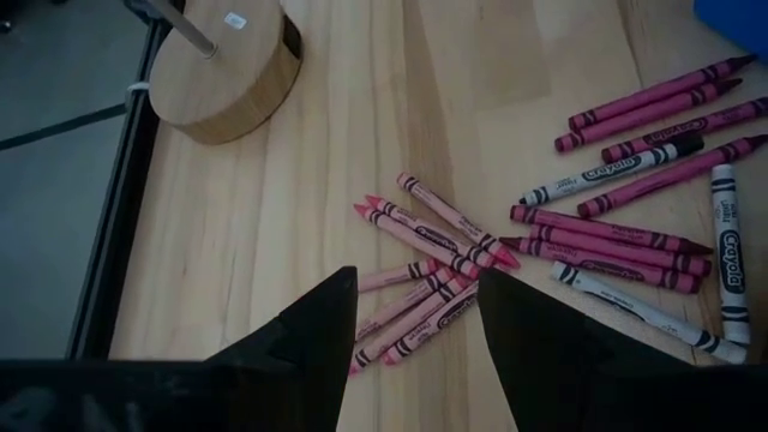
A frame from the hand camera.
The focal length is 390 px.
the white-grey crayon at pixel (735, 311) up/down offset (gripper frame)	4.0 cm down
the white-grey crayon at pixel (735, 311) forward offset from the fingertips along the approach axis	4.8 cm
sideways offset of the white-grey crayon at pixel (735, 311) from fingertips	14.2 cm to the right
